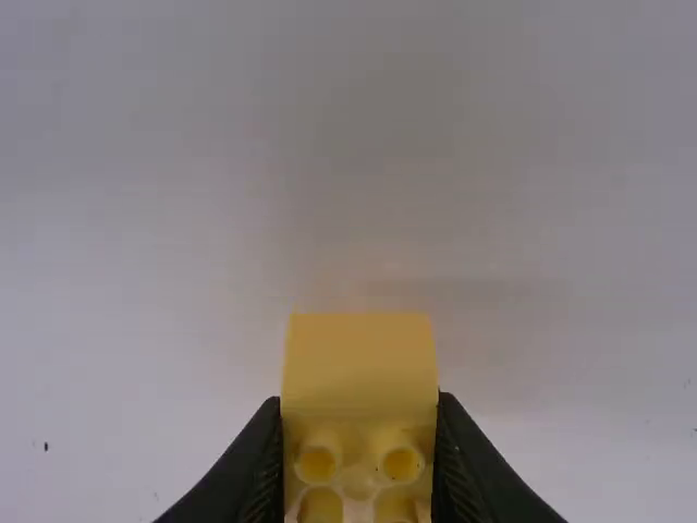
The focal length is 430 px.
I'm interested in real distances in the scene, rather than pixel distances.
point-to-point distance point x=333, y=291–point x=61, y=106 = 7.8 cm
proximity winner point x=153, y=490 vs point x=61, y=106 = point x=61, y=106
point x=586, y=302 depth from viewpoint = 11.6 cm
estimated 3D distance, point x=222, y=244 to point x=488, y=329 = 7.7 cm
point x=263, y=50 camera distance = 9.2 cm
